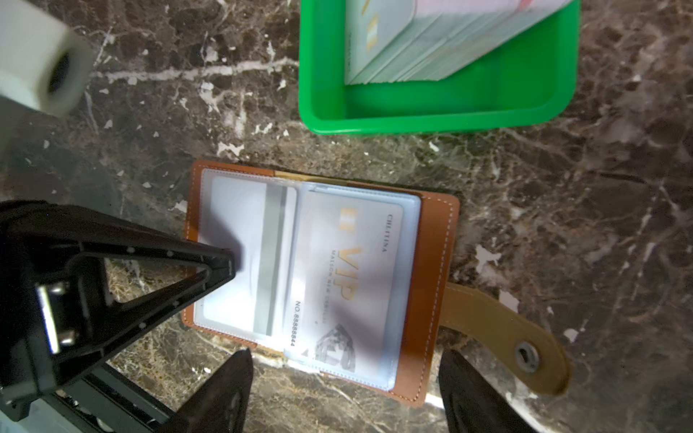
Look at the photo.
Q: Does the card holder @ 439,206 need to move down or up in the image so that it reaches the bright green plastic tray @ 516,87?
A: up
Q: Hey, can you tell whether the gripper is left or right of the bright green plastic tray @ 516,87 in this picture?
A: left
Q: Hey, are your fingertips off to the left of the card holder @ 439,206?
A: yep
